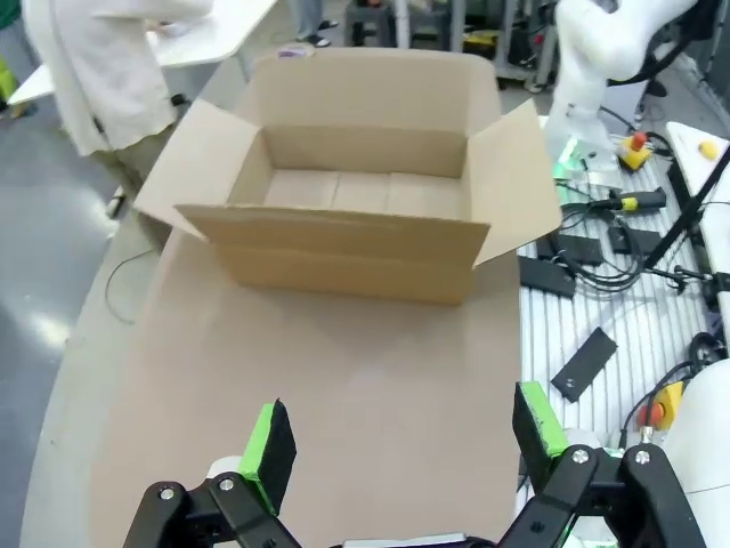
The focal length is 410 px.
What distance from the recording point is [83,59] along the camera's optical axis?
781mm

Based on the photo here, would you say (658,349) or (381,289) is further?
(658,349)

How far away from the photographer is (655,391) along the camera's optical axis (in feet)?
1.90

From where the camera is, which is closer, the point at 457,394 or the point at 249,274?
the point at 457,394

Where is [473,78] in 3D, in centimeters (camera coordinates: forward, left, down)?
(87.9, -26.5, -47.6)

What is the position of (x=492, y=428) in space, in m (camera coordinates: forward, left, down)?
(0.500, -0.170, 0.195)

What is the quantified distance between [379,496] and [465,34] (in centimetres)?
265.8

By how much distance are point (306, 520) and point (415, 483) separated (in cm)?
14.6

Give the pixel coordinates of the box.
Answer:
(355, 210)

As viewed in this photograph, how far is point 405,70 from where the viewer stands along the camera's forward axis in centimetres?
57.5

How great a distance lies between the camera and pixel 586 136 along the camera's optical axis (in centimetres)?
82.3

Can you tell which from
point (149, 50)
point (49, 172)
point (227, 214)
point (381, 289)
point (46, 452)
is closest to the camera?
point (227, 214)

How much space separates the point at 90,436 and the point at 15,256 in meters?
1.38

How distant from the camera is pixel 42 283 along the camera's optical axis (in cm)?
176.4

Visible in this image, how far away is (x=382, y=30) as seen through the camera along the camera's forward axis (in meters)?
2.33

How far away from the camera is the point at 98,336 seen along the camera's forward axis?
1.59m

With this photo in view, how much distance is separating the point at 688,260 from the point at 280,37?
3052mm

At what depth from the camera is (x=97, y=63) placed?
2.645ft
